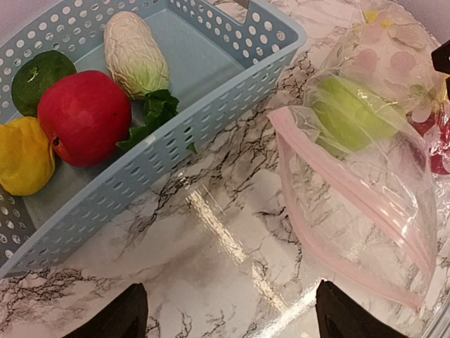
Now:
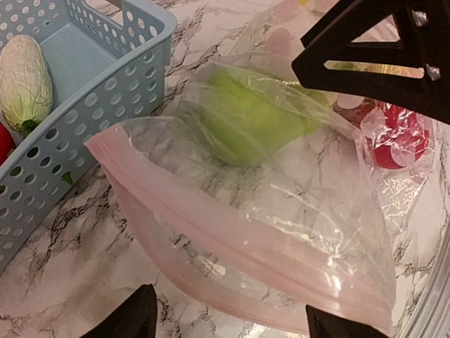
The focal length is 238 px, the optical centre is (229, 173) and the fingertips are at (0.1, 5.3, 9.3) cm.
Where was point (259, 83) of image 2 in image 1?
[364, 94]
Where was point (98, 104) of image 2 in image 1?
[242, 88]
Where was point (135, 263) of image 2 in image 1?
[243, 229]
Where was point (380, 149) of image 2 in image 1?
[434, 157]
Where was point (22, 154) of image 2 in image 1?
[184, 119]
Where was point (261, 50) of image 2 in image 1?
[351, 64]
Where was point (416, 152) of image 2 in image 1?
out of view
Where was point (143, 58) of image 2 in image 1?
[280, 58]
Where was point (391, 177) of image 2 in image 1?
[440, 181]
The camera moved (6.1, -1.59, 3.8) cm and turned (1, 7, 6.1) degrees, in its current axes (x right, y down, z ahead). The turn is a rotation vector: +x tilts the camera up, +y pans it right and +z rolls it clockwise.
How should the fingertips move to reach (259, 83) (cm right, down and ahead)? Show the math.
Match in image 1: (364, 94)
Lens distortion: too large to triangulate
Depth ≈ 13.0 cm
Right of the camera ≈ 1.7 cm
Down from the camera ≈ -5.2 cm
Offset = (right, down, depth) - fingertips = (1.7, -5.2, 13.0) - (0.1, 5.3, 9.3) = (1.6, -10.5, 3.7) cm
If I closed now, would that point be between the fingertips? no
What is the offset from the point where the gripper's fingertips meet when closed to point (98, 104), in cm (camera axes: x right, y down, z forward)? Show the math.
Match in image 1: (242, 88)
Lens distortion: too large to triangulate
Depth ≈ 12.2 cm
Right of the camera ≈ -7.7 cm
Down from the camera ≈ -4.1 cm
Offset = (right, down, depth) - fingertips = (-7.7, -4.1, 12.2) - (0.1, 5.3, 9.3) = (-7.8, -9.4, 2.9) cm
If I closed now, would that point be between the fingertips? no
